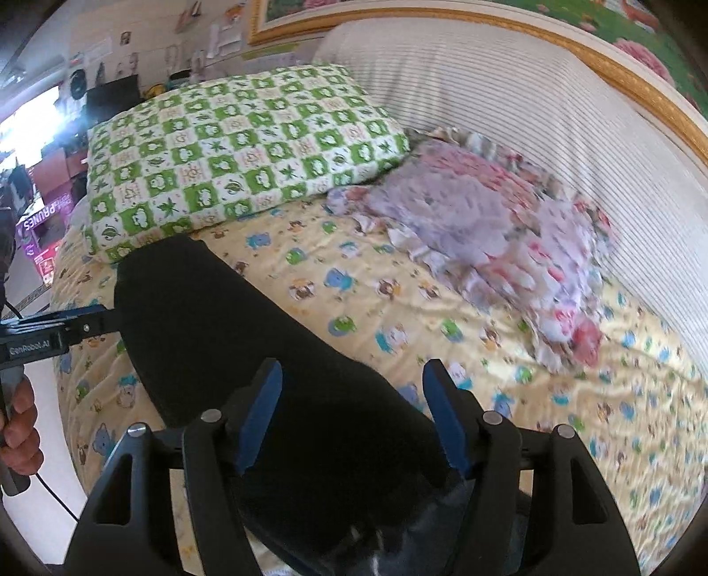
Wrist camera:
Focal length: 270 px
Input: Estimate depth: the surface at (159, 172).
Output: approx. 28.2 cm
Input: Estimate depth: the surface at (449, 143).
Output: approx. 43.4 cm
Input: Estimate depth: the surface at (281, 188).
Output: approx. 38.3 cm
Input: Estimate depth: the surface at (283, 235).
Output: approx. 36.1 cm
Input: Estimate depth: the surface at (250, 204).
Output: approx. 37.0 cm
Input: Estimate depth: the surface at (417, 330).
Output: approx. 27.1 cm
